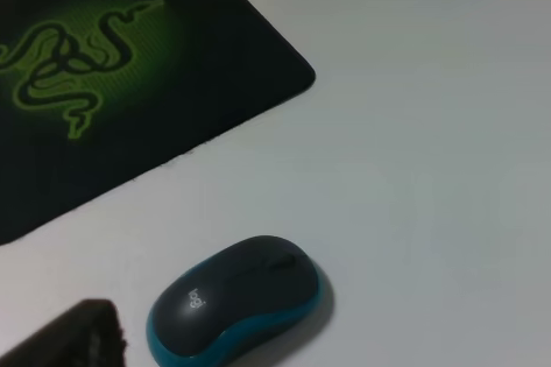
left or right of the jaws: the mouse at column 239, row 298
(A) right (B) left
(B)
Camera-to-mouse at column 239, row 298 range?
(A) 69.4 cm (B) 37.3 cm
(B)
